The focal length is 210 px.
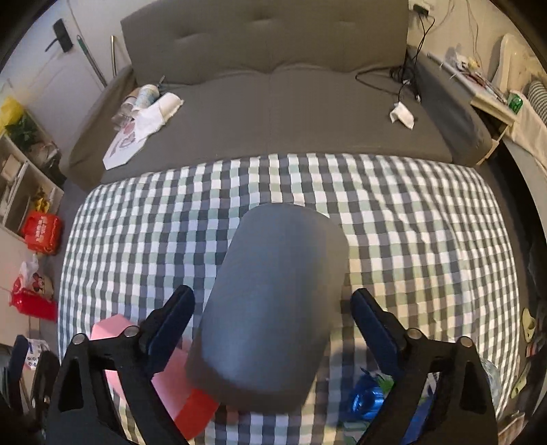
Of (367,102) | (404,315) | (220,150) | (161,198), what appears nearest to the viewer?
(404,315)

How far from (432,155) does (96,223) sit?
0.74 meters

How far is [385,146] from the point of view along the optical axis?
458mm

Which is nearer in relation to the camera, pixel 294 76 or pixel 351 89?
pixel 351 89

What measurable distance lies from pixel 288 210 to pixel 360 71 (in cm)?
88.7

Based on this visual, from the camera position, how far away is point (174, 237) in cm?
17.2

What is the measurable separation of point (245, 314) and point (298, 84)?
2.412 feet

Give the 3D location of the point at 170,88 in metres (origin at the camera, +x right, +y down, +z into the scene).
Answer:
(-0.436, -0.603, 0.668)

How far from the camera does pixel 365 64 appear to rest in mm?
590

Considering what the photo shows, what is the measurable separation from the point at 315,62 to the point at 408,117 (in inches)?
16.67

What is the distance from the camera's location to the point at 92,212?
0.20 metres

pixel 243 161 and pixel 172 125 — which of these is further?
pixel 172 125

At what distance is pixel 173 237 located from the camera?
6.76 inches

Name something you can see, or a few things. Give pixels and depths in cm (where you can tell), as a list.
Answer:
- grey cup (270, 301): 8.5 cm
- checkered tablecloth (410, 240): 15.1 cm
- pink block (113, 329)
- blue plastic wrapper (366, 397)

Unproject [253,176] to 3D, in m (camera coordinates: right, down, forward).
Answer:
(-0.018, -0.048, 0.186)

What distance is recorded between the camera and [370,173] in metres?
0.18

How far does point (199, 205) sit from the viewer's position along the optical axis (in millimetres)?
182

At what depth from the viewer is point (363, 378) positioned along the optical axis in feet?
0.37
